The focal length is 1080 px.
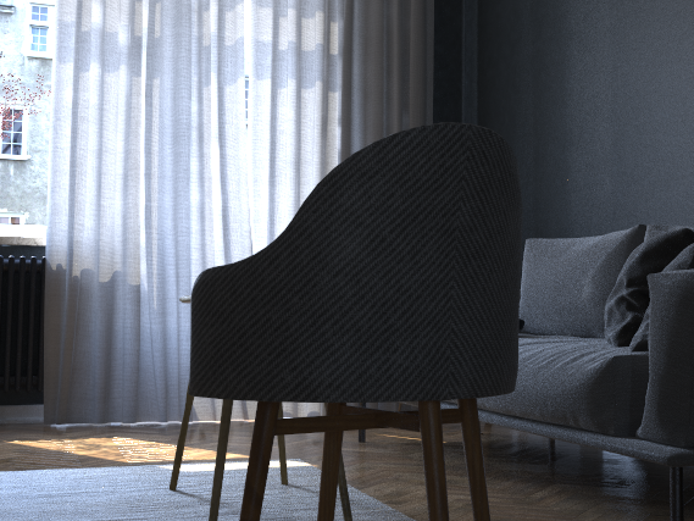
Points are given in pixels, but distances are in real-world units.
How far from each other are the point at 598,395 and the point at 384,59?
3.26 meters

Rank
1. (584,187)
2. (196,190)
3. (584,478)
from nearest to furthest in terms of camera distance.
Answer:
(584,478)
(584,187)
(196,190)

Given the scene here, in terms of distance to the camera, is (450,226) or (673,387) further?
(673,387)

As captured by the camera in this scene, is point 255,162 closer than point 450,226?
No

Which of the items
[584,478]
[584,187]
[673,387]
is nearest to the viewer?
[673,387]

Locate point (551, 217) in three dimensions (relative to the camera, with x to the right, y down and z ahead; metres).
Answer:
(0.90, -0.19, 4.70)

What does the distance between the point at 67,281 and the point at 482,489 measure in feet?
10.6

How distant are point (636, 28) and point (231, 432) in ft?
7.63

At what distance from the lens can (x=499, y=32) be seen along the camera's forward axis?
529 cm

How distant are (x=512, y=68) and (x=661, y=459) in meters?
3.25

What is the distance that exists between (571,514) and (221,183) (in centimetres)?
286

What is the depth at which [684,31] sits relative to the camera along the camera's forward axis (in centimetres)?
372

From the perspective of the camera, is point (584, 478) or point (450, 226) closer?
point (450, 226)

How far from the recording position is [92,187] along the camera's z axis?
502 cm

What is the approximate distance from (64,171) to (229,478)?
2.18 m

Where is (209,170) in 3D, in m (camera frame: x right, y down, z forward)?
(-0.64, -0.42, 5.09)

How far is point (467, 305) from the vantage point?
71.3 inches

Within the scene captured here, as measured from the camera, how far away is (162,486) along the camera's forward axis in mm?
3173

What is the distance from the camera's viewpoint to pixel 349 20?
5.34 meters

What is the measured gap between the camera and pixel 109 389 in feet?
16.3

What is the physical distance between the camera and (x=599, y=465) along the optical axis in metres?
3.55

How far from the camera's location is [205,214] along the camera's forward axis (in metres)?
5.07

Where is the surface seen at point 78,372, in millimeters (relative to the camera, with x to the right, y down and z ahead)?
(-1187, 497, 4969)
